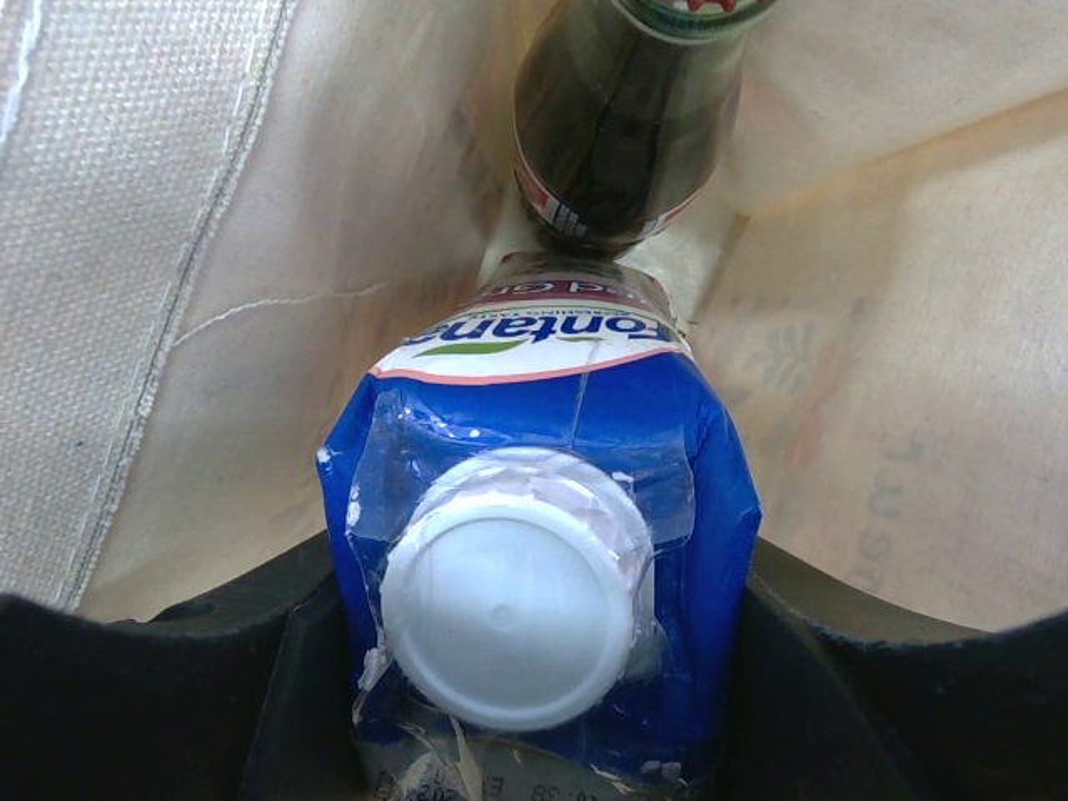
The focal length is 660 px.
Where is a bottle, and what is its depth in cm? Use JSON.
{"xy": [543, 513], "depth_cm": 6.9}
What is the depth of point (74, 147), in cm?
6.9
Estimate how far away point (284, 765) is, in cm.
6.8
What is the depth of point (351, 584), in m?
0.083
